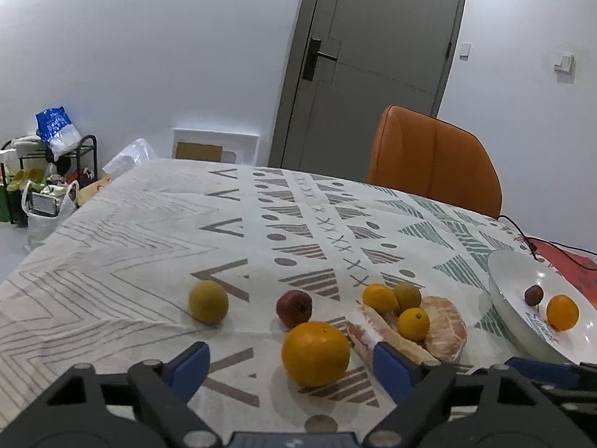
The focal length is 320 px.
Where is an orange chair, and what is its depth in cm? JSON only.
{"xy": [431, 157], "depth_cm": 77.5}
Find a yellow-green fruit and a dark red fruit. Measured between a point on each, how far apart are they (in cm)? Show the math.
Yellow-green fruit: at (208, 302), depth ≈ 19.3 cm
Dark red fruit: at (293, 307), depth ≈ 20.6 cm
Gap in the image plane ≈ 5.3 cm
Depth gap = 20.6 - 19.3 = 1.3 cm
Distance = sqrt(gap in the image plane^2 + depth gap^2) = sqrt(5.3^2 + 1.3^2) = 5.5 cm
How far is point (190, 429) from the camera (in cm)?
6.2
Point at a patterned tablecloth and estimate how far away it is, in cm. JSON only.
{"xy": [147, 251], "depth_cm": 24.2}
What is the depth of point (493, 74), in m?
1.053
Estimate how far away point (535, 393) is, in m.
0.069
